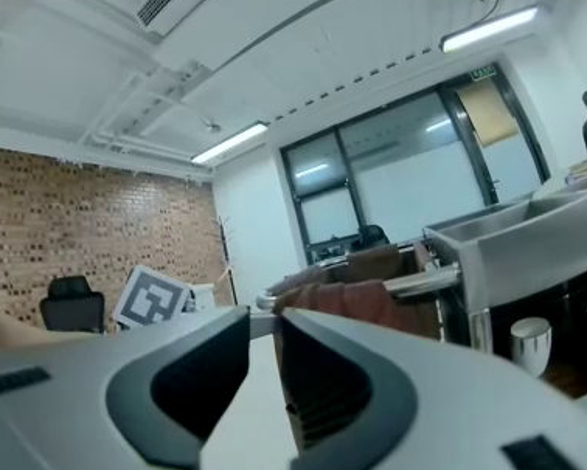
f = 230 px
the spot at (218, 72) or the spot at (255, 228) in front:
The spot at (218, 72)
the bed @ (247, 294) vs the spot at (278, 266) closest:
Bed not found
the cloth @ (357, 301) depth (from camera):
0.30 meters
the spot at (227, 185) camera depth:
4.09 meters
